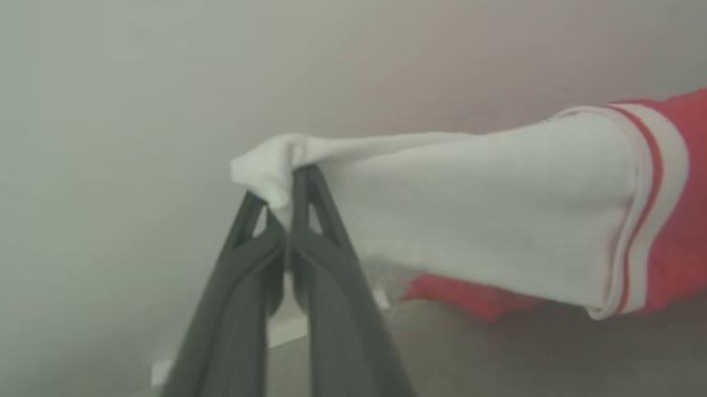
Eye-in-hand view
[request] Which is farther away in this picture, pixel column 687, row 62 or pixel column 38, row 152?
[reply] pixel column 687, row 62
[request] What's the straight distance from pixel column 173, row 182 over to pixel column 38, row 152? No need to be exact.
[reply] 10 cm
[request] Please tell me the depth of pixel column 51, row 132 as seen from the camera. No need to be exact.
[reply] 31 cm
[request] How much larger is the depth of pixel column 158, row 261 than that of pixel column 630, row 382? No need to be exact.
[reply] 16 cm
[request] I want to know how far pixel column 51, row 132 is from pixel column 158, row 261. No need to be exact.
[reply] 15 cm
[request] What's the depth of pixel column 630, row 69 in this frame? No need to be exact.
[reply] 39 cm
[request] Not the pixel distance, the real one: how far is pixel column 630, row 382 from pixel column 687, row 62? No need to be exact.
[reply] 30 cm
